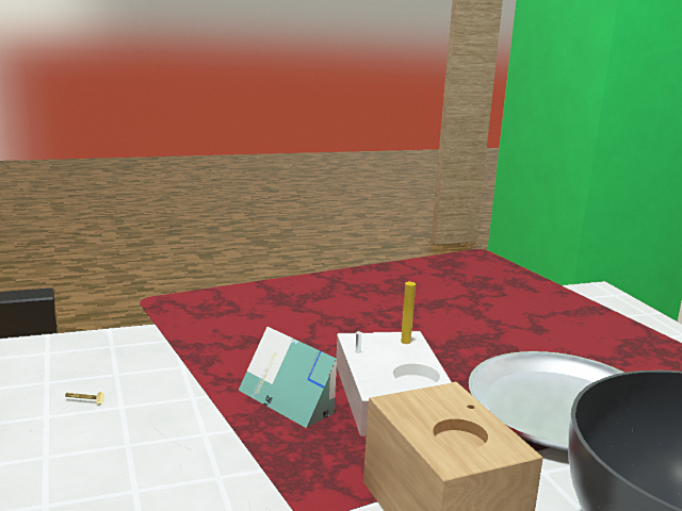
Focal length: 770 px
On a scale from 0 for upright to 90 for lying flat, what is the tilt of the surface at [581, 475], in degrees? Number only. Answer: 7
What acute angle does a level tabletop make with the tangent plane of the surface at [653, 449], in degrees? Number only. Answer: 59
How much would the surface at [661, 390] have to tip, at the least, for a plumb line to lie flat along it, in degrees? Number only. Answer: 4
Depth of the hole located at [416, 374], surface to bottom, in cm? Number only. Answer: 1
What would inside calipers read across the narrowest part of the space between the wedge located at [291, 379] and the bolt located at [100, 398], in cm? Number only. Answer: 11
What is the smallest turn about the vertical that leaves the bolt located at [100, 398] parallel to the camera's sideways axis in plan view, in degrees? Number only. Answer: 6
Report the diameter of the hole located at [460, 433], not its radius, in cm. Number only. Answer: 3
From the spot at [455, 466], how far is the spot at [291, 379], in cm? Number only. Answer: 21
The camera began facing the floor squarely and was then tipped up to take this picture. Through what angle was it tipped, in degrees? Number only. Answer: 71
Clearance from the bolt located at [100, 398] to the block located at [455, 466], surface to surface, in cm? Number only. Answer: 23
